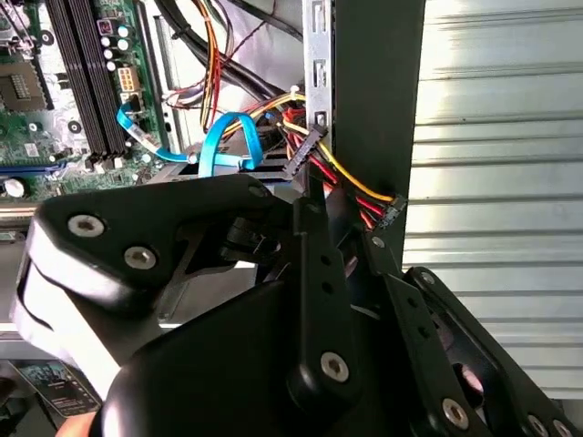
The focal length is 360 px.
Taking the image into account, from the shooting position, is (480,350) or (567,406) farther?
(567,406)

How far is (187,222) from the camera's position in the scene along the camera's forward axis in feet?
0.290

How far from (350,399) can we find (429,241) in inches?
13.96

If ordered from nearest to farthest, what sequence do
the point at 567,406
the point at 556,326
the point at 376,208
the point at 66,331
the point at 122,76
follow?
the point at 66,331 → the point at 376,208 → the point at 122,76 → the point at 556,326 → the point at 567,406

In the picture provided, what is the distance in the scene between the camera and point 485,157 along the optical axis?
342 mm

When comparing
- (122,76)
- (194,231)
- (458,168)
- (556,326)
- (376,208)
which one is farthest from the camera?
(556,326)

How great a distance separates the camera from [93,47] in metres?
0.296

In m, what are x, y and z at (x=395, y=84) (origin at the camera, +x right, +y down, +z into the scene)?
(0.045, -0.057, 0.153)

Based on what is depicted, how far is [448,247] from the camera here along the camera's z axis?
15.33 inches

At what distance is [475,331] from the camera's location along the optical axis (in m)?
0.103

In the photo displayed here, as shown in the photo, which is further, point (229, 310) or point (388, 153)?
point (388, 153)

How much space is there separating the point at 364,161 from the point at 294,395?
126 millimetres

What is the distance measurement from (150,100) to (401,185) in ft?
0.812

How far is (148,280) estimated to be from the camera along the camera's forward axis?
0.224 feet

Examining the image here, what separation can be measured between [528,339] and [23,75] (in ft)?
2.007

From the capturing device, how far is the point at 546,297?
1.350 feet

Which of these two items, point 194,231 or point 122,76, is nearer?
point 194,231

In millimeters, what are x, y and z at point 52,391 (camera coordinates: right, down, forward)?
(-351, 258, 525)

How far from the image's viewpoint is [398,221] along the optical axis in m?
0.184

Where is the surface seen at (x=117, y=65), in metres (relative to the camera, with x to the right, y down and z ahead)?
(-0.145, -0.127, 0.300)

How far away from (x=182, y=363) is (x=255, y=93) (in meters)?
0.229

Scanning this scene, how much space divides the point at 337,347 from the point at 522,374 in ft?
0.190

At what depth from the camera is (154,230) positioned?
3.10 inches
